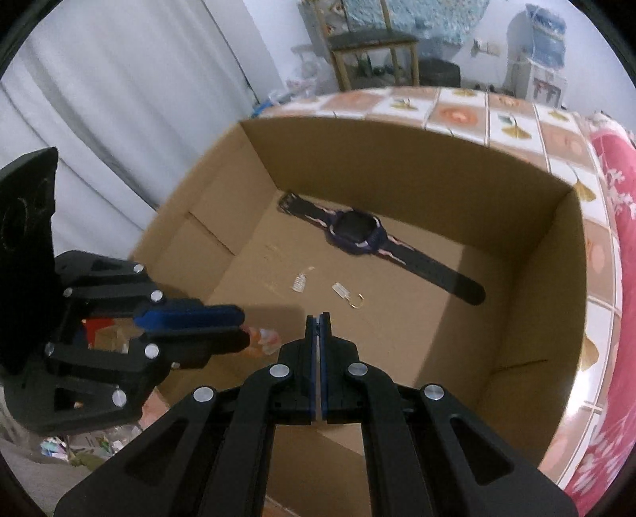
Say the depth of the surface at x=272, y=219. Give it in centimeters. 28.5 cm
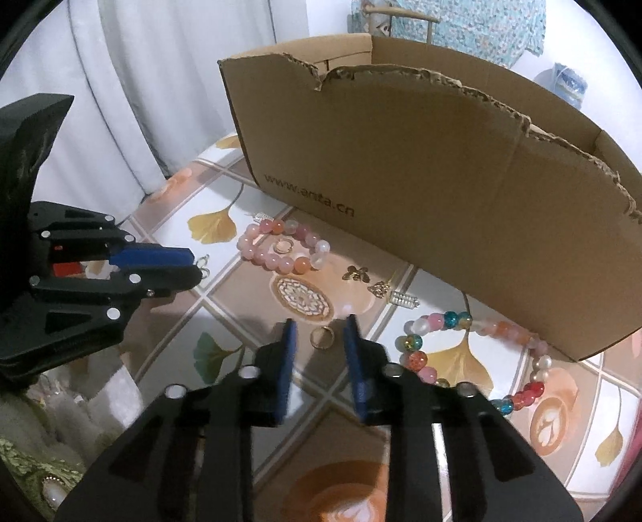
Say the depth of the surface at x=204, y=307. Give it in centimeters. 14.5 cm
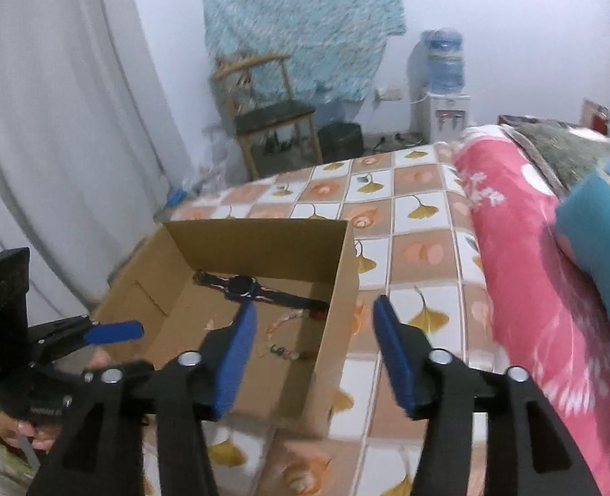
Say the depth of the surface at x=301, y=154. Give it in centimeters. 177.4 cm
